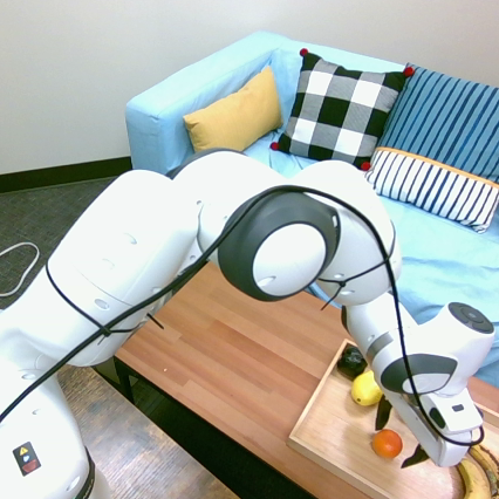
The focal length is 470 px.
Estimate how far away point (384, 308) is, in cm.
72.6
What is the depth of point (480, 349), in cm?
66.8
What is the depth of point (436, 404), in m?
0.724
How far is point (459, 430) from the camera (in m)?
0.705
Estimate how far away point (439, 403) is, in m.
0.724
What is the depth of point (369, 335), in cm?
71.2
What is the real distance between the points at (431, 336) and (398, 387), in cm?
8.6
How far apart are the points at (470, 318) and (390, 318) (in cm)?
10.4
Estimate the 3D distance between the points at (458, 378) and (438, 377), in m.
0.070
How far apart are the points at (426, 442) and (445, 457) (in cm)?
4.5
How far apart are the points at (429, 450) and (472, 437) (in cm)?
7.4
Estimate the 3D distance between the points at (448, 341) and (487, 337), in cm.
5.8
